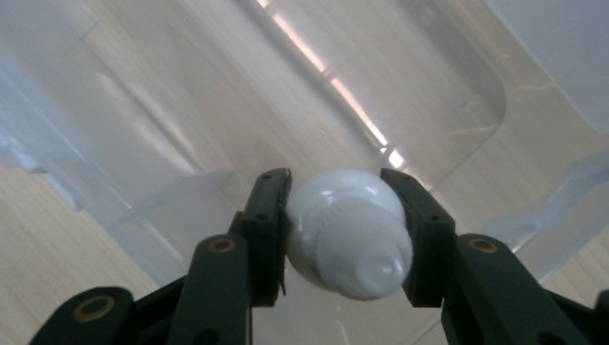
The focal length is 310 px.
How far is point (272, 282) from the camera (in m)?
0.08
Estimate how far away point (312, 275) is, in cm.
7.8
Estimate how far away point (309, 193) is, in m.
0.09
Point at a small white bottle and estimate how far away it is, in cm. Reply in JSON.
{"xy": [349, 247], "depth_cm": 6.8}
